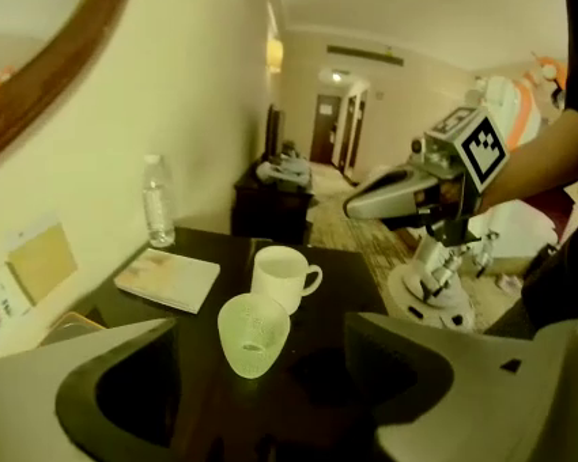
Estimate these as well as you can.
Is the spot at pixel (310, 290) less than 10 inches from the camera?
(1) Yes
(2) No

2

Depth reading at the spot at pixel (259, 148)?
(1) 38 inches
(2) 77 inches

2

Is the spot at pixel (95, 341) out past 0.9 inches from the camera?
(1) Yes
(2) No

1

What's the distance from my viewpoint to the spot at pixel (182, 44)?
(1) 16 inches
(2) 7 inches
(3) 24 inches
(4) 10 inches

1

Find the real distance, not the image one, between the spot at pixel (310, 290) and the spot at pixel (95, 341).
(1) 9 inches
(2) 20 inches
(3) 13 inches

3

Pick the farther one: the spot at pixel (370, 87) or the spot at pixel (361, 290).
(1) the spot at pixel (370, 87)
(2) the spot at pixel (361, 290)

1

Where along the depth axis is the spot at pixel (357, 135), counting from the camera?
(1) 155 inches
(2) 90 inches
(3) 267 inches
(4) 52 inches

1

